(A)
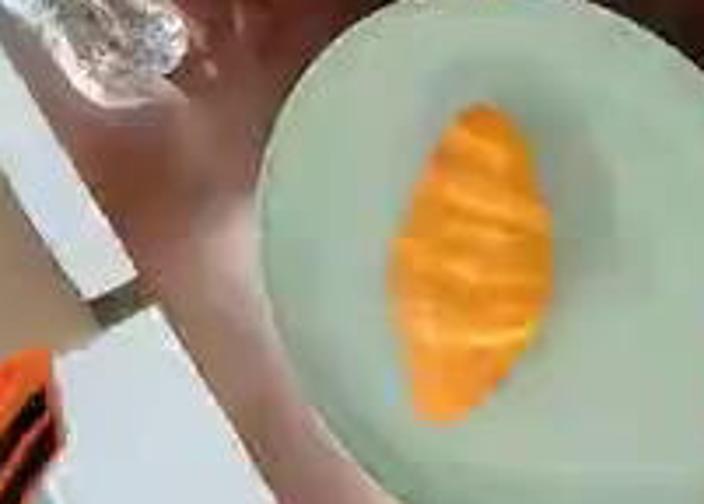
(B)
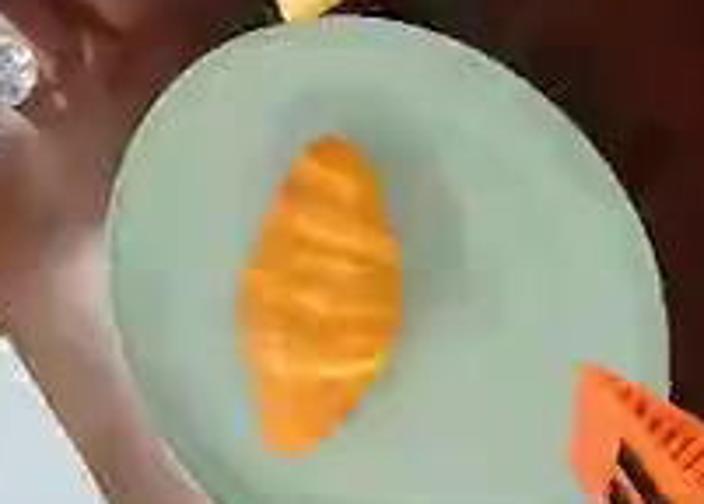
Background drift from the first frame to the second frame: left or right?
left
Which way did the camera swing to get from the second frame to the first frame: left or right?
left
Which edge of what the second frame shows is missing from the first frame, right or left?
right
